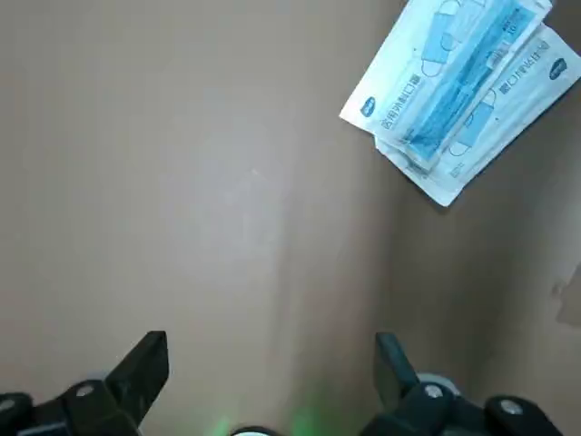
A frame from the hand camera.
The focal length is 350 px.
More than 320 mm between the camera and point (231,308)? yes
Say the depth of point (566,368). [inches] 23.1 in
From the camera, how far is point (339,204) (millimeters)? 538 mm
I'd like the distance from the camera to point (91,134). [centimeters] 54.1 cm
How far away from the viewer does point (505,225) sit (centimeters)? 52.2 cm
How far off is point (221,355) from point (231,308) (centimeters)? 10.5 cm
